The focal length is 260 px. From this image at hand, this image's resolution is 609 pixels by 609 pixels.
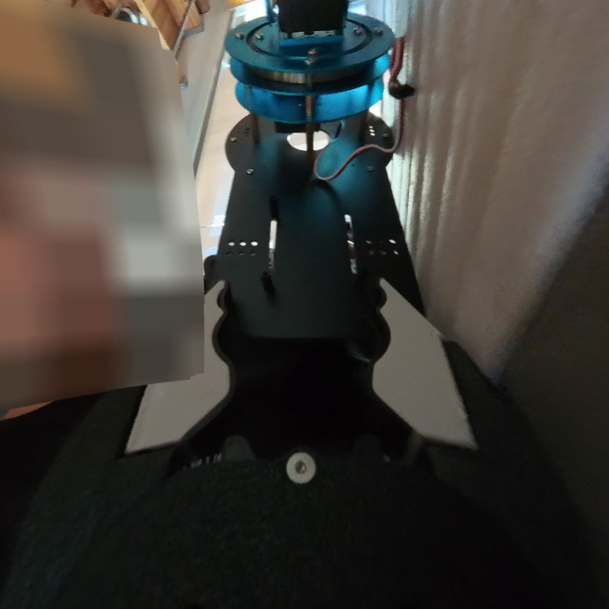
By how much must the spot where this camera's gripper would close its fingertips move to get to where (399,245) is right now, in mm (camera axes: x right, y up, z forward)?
(66, 25, 23)

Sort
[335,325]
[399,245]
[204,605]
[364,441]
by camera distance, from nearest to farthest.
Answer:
[204,605]
[364,441]
[335,325]
[399,245]

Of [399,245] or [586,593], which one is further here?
[399,245]

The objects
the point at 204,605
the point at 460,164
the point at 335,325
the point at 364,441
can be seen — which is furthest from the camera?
the point at 335,325

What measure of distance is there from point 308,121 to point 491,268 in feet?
0.584

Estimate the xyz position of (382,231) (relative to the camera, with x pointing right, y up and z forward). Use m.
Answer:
(0.056, 0.053, 0.183)

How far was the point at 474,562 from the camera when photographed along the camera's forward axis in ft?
0.131

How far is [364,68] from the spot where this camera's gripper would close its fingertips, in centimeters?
15.8

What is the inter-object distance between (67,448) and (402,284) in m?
0.160

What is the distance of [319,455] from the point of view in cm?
12.8

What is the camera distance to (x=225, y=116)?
2.805 m

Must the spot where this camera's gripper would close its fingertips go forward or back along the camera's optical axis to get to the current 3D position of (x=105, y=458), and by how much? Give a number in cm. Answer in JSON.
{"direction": "back", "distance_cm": 9.6}

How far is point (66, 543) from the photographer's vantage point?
45 millimetres

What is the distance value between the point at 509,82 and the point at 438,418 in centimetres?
7.8

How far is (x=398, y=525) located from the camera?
4.4 cm

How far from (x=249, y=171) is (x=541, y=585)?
10.08 inches

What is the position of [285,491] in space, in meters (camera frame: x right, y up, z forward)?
(-0.004, -0.035, 0.048)

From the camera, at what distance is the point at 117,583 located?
0.126ft

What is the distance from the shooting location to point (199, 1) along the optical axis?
3539 millimetres

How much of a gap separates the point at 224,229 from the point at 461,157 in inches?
6.09

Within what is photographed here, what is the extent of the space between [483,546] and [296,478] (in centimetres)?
3.3

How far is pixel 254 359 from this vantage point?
0.147m

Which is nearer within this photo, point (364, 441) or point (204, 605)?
point (204, 605)

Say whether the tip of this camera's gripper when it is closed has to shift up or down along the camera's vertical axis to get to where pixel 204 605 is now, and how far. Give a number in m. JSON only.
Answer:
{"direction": "down", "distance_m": 0.058}

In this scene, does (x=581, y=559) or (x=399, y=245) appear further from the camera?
(x=399, y=245)

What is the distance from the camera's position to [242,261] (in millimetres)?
174

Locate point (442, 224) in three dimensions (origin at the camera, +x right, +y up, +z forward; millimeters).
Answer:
(56, 32, 103)
